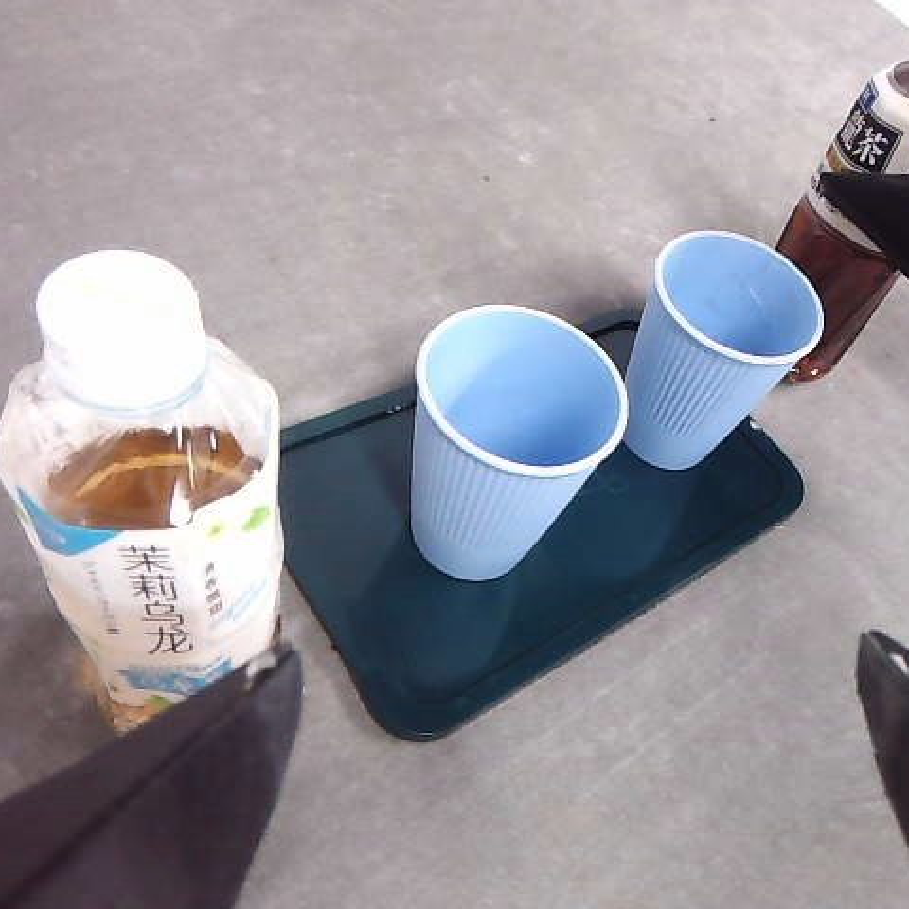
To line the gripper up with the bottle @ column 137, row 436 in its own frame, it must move 0.8 cm up.
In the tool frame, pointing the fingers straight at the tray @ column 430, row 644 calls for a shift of 6.7 cm to the left and 13.6 cm down.
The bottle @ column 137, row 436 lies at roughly 19.1 cm from the camera.
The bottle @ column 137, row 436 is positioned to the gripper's left.
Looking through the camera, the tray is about 37.3 cm away.
